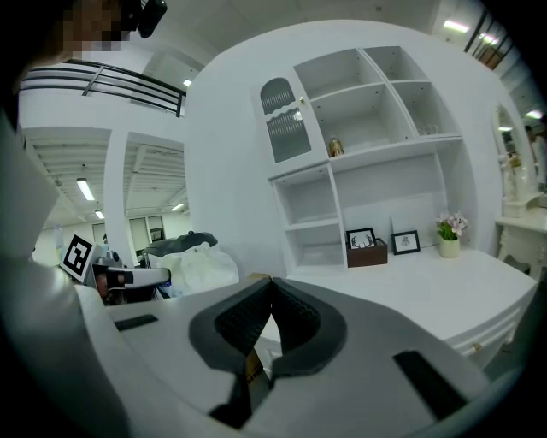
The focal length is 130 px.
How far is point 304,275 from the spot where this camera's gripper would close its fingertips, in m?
0.559

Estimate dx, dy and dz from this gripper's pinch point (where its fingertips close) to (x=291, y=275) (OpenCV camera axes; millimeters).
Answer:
(94, 246, 519)

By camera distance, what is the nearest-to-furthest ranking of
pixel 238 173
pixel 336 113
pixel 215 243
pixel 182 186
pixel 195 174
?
1. pixel 336 113
2. pixel 215 243
3. pixel 238 173
4. pixel 195 174
5. pixel 182 186

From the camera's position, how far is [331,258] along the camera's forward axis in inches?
27.16

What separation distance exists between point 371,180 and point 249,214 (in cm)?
86.6

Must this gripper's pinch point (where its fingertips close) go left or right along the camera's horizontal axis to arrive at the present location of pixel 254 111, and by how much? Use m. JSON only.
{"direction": "left", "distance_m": 0.105}

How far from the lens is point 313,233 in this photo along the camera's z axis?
78.9 cm

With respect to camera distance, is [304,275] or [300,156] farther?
[304,275]

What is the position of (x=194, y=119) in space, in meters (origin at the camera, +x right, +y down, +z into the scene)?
(-1.094, -1.341, 1.356)

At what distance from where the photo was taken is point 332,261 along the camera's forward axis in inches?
26.07

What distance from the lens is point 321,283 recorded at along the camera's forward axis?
1.637 feet

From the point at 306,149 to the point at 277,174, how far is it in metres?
0.172

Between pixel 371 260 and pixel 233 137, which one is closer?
pixel 371 260

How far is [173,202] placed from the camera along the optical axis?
4.499 m

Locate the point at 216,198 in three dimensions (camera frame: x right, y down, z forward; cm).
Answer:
(-56.7, -17.7, 120.9)

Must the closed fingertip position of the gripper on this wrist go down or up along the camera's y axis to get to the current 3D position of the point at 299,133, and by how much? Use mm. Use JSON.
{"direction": "up", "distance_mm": 429}

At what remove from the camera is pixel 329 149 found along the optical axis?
2.142ft

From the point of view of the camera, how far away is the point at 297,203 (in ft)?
2.669

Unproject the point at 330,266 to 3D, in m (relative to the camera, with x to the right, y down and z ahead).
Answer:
(0.292, 0.258, 0.614)

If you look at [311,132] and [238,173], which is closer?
[311,132]

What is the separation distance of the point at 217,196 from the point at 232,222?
1.062 ft

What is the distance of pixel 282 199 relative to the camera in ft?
2.177

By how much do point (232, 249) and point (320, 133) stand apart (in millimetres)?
1127

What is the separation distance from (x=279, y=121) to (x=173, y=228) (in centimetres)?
706.4

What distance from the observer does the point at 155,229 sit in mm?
5038

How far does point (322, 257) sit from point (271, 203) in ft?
1.647

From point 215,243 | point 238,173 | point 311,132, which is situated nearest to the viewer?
point 311,132
